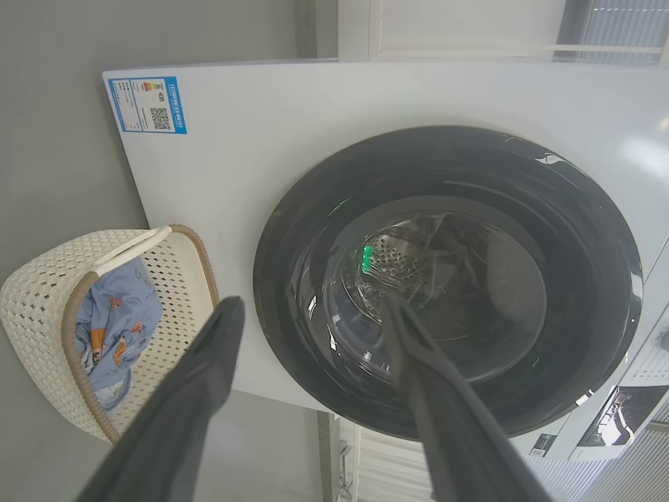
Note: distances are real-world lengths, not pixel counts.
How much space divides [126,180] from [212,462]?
2.364 feet

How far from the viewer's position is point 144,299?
457 millimetres

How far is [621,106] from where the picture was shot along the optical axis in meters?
0.310

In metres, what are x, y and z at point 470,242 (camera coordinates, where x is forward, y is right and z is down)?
(0.466, 0.179, -0.010)

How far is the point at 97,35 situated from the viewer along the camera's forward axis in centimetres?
40.0

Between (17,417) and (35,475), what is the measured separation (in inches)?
3.48

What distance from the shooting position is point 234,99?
37.3 centimetres

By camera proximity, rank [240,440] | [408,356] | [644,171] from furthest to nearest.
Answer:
[240,440] → [644,171] → [408,356]

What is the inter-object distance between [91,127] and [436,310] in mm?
537

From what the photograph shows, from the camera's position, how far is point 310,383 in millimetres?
531

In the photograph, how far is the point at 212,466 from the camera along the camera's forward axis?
83.3 cm

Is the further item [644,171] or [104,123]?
[104,123]

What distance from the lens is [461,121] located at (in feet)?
1.137

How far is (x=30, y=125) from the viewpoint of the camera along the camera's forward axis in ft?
1.119

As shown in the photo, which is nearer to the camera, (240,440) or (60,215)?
(60,215)

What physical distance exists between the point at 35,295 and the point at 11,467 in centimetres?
22.0

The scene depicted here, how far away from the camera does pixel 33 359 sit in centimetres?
33.5

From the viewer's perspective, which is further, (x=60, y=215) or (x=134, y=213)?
(x=134, y=213)

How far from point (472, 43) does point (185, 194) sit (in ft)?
2.862

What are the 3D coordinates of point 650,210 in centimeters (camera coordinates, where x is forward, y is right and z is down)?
(34.7, 31.7, -4.0)

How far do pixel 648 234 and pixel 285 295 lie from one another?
1.360 feet

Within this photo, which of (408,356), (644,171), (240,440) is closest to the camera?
(408,356)

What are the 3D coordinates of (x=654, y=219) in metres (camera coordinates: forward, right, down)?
(0.350, 0.323, -0.031)
